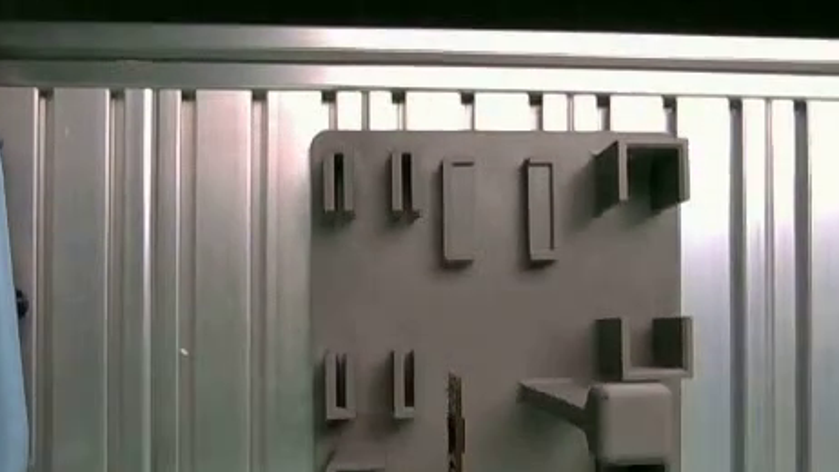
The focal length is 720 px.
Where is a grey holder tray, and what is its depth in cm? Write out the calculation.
Pixel: (509, 260)
Endpoints: (312, 327), (690, 323)
Size in pixels = √((690 - 312)² + (327 - 323)²) = 378 px
True size ≈ 20.2 cm
Distance = focal length × true size / size in pixels = 720 × 20.2 / 378 = 38.5 cm
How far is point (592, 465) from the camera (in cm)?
40.9
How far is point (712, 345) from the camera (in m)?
0.419
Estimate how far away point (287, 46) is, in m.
0.405
